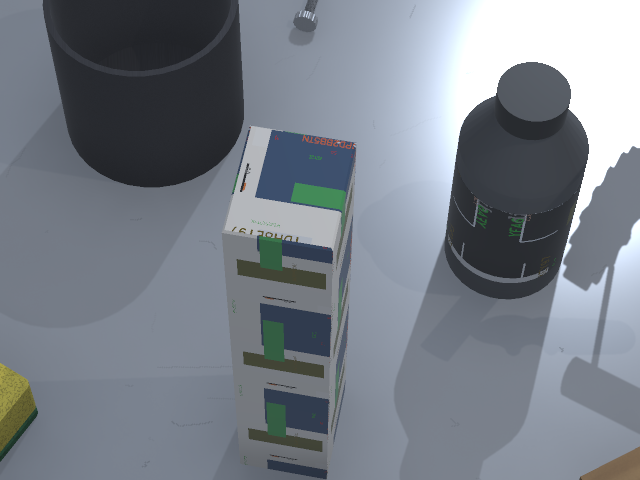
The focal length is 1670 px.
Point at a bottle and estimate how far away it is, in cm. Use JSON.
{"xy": [516, 184], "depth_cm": 69.0}
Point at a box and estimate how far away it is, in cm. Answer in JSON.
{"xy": [289, 296], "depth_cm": 58.7}
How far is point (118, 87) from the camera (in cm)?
72.9
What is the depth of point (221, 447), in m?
0.73
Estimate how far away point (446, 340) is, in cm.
75.4
